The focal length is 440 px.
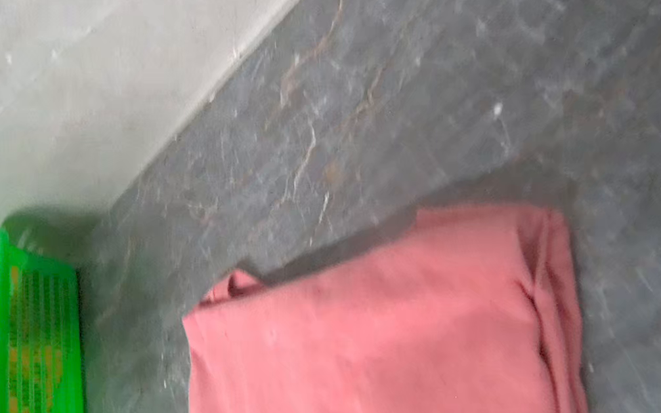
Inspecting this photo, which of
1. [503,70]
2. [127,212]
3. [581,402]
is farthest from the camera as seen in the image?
[127,212]

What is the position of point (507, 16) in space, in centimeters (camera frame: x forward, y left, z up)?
(23.5, -8.5, 8.4)

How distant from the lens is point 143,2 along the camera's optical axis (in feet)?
1.174

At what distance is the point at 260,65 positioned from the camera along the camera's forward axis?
0.364 m

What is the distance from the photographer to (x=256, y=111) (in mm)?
357

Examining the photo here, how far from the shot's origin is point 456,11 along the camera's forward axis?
255 millimetres

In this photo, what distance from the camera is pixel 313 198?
29.8 centimetres

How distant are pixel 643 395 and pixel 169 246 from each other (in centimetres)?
37.1

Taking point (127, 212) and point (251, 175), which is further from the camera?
point (127, 212)

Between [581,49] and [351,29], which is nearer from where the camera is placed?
[581,49]

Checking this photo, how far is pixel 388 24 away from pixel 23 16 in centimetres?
27.5

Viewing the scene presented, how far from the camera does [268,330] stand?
27.8 cm

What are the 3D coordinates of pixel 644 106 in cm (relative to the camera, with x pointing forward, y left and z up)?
(18.7, -12.2, 3.5)

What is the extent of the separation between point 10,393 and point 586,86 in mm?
541

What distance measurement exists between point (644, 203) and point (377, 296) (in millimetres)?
116

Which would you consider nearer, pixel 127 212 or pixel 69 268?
pixel 127 212

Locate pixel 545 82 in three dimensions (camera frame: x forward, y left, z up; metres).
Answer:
(0.215, -0.096, 0.050)

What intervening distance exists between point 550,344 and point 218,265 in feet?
0.834

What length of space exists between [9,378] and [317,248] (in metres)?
0.383

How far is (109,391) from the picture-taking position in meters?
0.449

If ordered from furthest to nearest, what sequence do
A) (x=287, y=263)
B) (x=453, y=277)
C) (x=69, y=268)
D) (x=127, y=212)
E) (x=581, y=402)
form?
1. (x=69, y=268)
2. (x=127, y=212)
3. (x=287, y=263)
4. (x=453, y=277)
5. (x=581, y=402)

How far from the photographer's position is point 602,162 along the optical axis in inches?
7.54

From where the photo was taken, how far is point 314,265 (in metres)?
0.284
